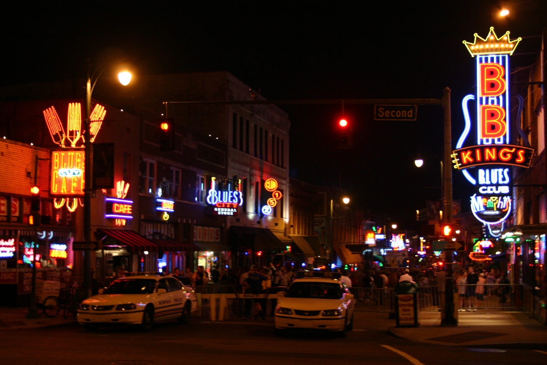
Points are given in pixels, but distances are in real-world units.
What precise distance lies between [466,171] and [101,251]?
52.2 feet

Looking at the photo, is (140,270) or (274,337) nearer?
(274,337)

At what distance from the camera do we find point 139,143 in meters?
30.4

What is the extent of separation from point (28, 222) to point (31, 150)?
2802 millimetres

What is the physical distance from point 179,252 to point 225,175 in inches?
281

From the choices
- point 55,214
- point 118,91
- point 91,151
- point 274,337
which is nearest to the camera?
point 274,337

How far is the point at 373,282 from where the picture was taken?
30.5m

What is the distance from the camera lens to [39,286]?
2030 cm

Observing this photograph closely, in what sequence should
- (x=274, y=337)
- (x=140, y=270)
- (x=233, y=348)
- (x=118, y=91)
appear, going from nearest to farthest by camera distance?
(x=233, y=348) < (x=274, y=337) < (x=140, y=270) < (x=118, y=91)

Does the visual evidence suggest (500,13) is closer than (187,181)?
Yes

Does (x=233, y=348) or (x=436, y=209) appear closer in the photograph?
(x=233, y=348)

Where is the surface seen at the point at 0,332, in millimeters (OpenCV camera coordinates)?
(-7111, 3891, 16406)

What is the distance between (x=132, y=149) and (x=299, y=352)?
1891 centimetres

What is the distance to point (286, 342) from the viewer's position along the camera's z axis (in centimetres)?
1463

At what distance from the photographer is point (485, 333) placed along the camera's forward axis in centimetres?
1650

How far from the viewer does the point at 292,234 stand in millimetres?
53219

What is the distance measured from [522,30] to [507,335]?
47.4 ft

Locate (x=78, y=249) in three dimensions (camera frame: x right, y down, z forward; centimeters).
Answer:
(-627, 215, 2022)

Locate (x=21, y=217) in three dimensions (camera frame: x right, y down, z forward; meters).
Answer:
(-9.47, 1.32, 23.70)

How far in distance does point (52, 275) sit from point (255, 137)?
2352 cm

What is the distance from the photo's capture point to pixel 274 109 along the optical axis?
4994cm

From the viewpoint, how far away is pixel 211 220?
38188mm

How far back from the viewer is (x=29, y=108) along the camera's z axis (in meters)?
26.6
